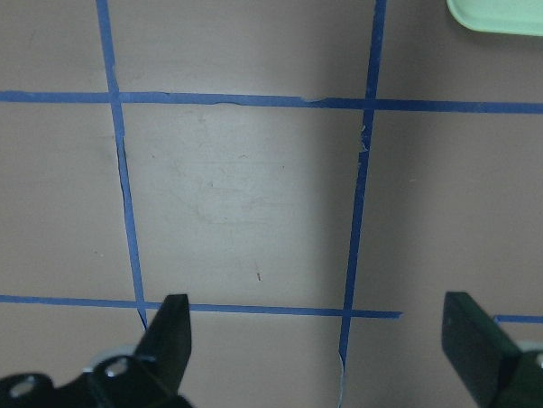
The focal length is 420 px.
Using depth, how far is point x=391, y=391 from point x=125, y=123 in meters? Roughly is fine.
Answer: 0.44
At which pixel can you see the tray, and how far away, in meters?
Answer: x=508, y=9, 0.35 m
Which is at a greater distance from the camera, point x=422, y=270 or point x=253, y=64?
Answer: point x=422, y=270
